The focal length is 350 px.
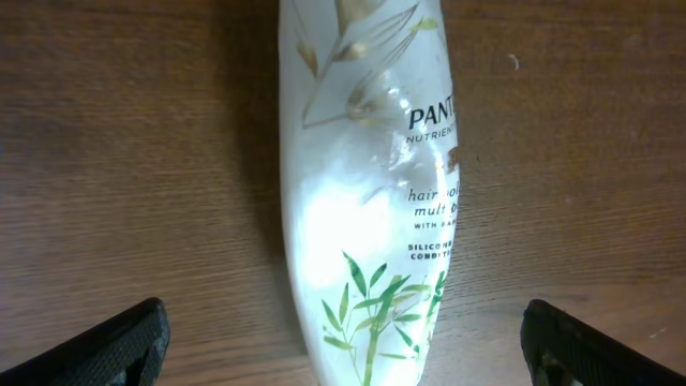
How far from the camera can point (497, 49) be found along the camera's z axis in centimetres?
14.7

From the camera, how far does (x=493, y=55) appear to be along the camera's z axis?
0.148 metres

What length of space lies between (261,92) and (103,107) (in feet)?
0.170

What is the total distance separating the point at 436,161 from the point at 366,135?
0.95 inches

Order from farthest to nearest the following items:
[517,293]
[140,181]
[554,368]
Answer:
[517,293] → [140,181] → [554,368]

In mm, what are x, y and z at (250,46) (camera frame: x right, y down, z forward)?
(-31, -50, 120)

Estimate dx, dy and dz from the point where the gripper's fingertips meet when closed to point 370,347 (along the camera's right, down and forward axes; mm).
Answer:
(12, 24, 36)

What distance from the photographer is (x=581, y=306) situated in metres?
0.242

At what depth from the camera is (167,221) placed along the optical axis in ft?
0.444

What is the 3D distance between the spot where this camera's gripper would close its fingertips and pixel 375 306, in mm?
35

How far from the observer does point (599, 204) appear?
0.672 feet

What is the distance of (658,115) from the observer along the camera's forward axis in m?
0.191

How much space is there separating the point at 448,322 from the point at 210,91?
179 millimetres

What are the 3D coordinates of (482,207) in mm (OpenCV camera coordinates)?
(74, 8, 179)

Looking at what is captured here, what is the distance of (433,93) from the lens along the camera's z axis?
10.0cm

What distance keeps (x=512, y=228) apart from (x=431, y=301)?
91mm

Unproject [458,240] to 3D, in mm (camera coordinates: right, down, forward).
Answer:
(62, 26, 183)

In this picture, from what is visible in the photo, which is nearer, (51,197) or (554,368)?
(554,368)

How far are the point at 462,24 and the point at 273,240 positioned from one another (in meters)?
0.119

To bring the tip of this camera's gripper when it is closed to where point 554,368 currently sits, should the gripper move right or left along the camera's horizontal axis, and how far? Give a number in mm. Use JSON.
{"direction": "right", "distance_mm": 50}

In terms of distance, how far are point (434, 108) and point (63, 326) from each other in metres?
0.165

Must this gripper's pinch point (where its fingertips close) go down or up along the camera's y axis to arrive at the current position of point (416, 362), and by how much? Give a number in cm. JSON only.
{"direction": "down", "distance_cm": 3.3}

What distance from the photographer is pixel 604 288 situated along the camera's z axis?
24.2 cm

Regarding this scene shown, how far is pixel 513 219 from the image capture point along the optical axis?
0.189 m

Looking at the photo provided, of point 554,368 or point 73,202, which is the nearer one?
point 554,368

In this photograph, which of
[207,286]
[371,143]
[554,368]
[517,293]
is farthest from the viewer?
[517,293]

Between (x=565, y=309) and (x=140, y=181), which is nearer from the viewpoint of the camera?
(x=140, y=181)
